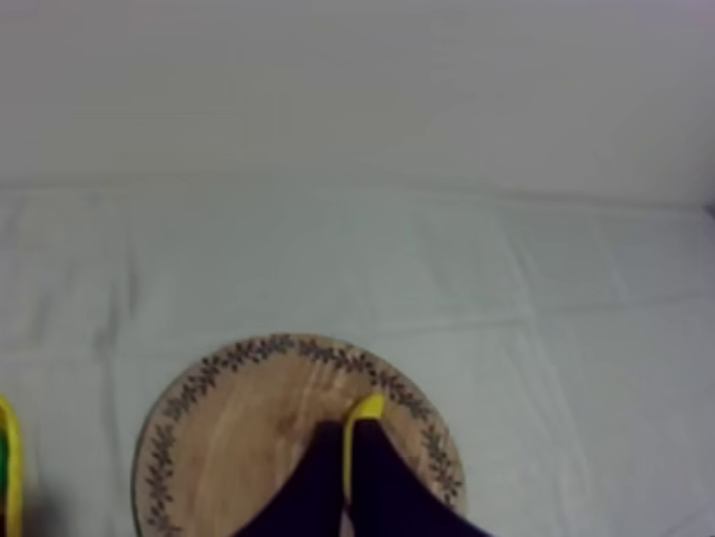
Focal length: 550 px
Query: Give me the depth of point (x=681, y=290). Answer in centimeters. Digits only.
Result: 84.8
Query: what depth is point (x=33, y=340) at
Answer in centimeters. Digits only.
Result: 47.8
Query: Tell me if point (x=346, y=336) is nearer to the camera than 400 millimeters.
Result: No
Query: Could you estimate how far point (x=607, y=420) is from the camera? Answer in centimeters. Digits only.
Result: 64.8
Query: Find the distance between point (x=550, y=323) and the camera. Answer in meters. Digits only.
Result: 0.706
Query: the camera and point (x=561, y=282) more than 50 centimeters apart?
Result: Yes
